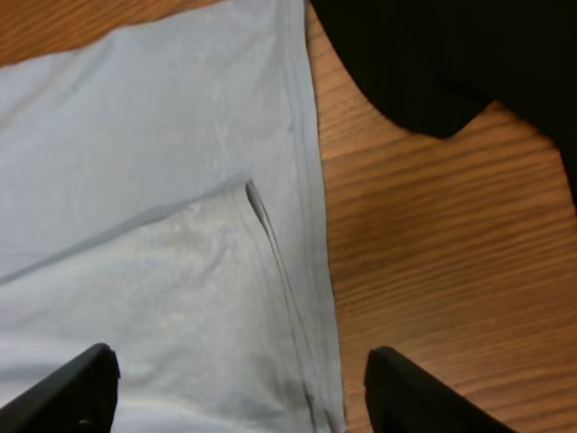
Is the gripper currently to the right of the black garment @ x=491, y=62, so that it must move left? No.
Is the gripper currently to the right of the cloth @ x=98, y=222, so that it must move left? Yes.
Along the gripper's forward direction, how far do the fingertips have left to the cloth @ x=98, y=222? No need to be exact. 18 cm ahead.
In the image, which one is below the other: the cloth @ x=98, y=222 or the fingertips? The fingertips appear below the cloth @ x=98, y=222 in the image.
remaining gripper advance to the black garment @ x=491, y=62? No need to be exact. Looks like 15 cm.
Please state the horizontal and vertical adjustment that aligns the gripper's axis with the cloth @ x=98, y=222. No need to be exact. It's 10 cm left and 5 cm down.
